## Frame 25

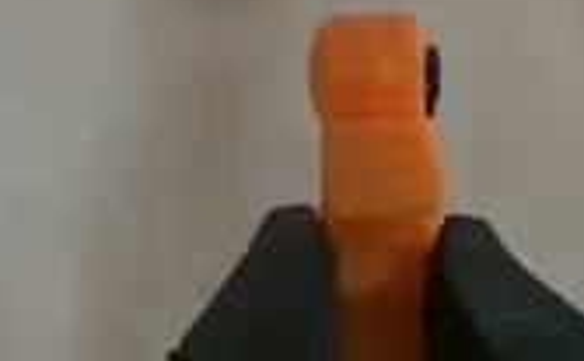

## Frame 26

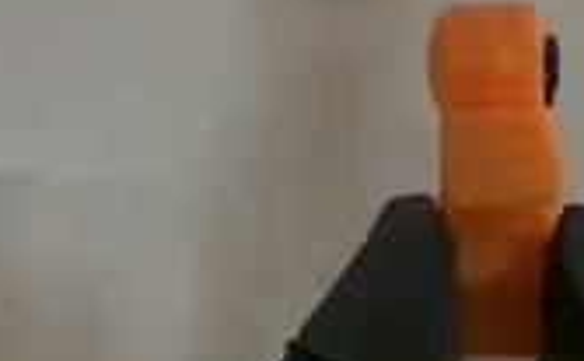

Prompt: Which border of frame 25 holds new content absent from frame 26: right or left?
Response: Right.

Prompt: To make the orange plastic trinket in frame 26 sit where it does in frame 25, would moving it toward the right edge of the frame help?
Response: No.

